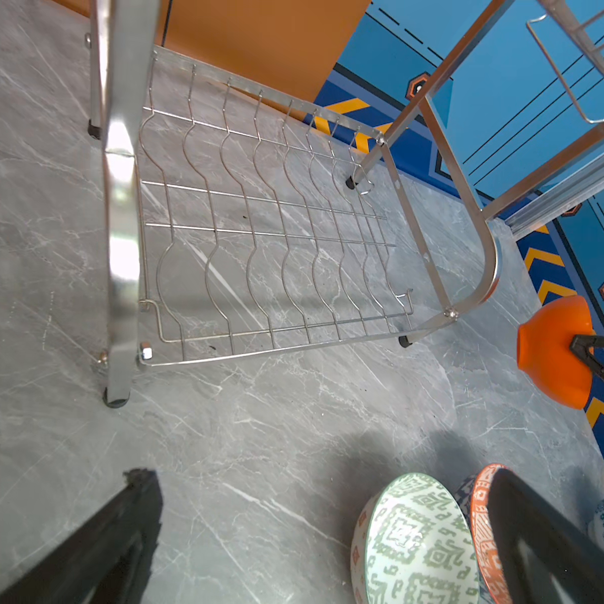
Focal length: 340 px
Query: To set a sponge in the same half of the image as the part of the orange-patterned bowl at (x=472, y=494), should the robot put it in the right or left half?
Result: right
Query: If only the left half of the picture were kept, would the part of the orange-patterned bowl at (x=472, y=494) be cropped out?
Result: yes
